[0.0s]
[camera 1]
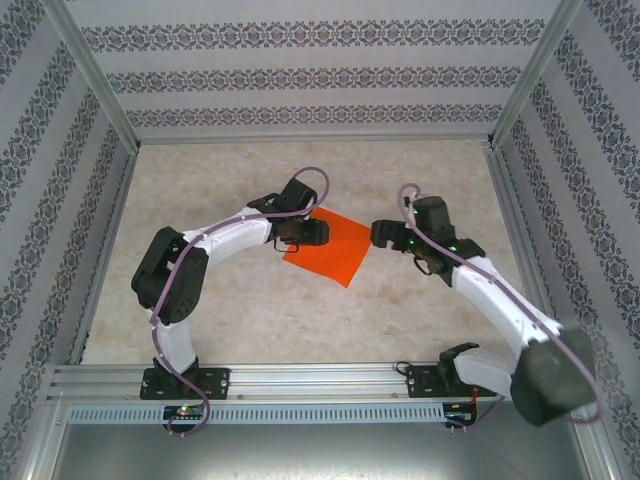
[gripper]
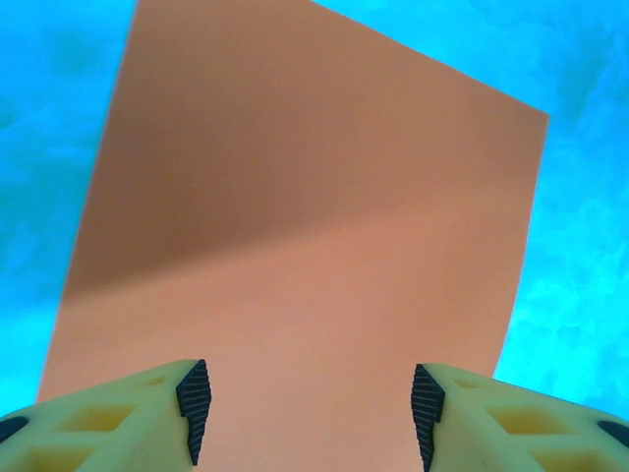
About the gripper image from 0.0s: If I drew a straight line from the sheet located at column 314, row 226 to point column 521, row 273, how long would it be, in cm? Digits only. 11.7
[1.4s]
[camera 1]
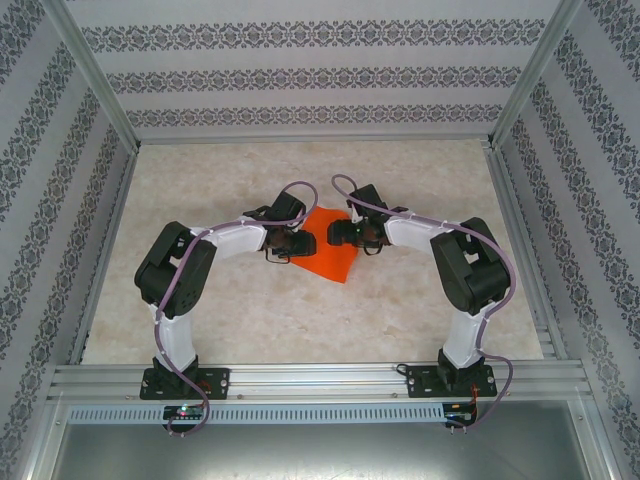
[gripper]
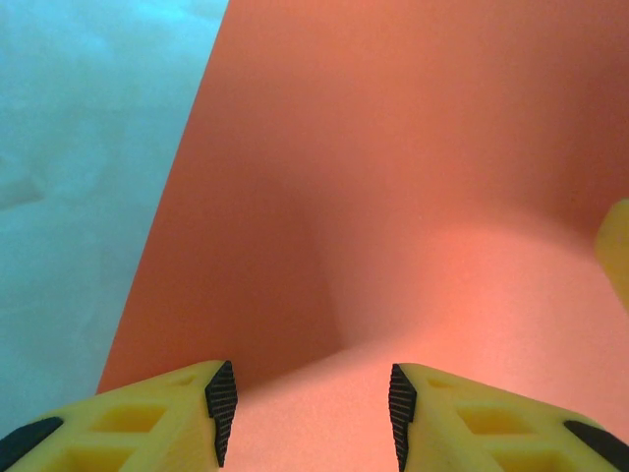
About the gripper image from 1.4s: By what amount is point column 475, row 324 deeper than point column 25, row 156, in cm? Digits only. 4.9
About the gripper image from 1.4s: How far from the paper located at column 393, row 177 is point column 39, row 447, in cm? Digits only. 9.0
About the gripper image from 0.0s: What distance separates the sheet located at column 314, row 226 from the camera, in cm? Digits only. 16.0
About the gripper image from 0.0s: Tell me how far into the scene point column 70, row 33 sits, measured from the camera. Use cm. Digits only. 12.7
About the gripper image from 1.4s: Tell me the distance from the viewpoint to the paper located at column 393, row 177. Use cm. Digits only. 10.2
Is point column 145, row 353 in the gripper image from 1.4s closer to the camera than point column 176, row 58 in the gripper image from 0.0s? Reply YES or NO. YES
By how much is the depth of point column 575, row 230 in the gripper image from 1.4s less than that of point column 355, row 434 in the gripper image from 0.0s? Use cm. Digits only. 3.9
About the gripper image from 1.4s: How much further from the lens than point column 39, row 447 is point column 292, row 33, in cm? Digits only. 3.1
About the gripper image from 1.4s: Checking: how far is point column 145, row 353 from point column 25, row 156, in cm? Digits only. 4.7
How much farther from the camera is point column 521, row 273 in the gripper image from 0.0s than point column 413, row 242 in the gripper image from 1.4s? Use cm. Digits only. 9.2
